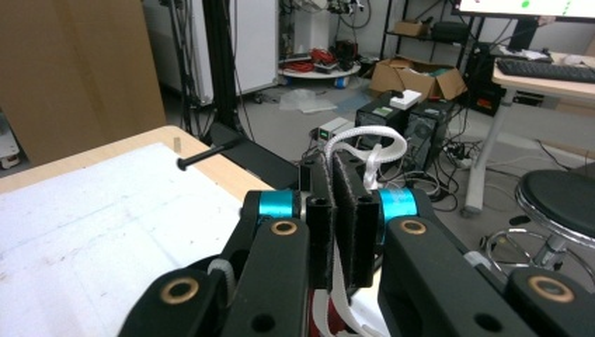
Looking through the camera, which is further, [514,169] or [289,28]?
[289,28]

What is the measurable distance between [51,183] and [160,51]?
204.3cm

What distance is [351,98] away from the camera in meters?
2.60

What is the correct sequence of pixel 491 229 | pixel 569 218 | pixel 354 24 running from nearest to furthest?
pixel 569 218 → pixel 491 229 → pixel 354 24

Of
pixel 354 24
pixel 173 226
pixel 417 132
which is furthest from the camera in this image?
pixel 354 24

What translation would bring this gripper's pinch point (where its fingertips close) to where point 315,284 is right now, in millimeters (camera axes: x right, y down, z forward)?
(-4, 26, -27)

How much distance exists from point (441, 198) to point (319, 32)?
1.99 metres

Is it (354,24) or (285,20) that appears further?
(354,24)

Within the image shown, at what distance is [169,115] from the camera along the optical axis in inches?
84.99

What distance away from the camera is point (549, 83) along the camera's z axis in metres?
1.01

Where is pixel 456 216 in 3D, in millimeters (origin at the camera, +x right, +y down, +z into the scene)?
(746, 229, 1420)

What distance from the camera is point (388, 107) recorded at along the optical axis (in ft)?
5.08

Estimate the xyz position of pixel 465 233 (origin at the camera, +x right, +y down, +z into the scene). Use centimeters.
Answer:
(73.9, 28.9, 133.4)

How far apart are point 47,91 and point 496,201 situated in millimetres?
2303

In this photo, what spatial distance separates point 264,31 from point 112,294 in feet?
7.20

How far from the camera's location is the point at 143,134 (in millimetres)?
649

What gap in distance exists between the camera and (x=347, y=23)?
322.3cm

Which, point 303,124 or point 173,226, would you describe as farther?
point 303,124

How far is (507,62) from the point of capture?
1131 mm

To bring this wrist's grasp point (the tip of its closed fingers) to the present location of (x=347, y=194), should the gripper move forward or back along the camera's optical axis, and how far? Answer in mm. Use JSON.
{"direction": "back", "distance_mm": 27}

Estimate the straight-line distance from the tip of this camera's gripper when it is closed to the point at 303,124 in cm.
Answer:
206.4

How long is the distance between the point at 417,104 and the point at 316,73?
1.32 metres

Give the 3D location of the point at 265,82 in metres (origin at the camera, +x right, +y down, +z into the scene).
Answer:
(-0.247, -0.680, 2.415)

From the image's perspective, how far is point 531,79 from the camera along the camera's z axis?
3.440 ft

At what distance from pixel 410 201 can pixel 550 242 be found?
4.096 ft

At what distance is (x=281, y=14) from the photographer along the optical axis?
9.230ft

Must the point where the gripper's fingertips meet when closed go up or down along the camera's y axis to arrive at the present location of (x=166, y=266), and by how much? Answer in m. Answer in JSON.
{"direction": "down", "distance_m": 0.105}
